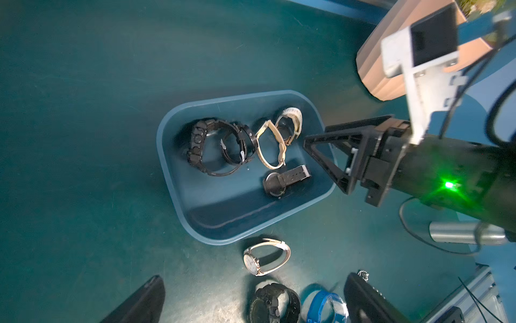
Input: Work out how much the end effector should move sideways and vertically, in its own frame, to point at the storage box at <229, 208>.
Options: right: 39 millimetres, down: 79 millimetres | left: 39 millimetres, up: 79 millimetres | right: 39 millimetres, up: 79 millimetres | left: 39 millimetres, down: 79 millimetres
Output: left: 39 millimetres, down: 79 millimetres
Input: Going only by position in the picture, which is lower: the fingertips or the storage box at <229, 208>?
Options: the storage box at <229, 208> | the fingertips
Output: the fingertips
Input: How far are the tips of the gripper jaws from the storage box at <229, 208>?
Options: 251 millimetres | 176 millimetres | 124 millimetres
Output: 176 millimetres
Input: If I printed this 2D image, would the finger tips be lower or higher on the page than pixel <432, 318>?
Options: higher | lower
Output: higher
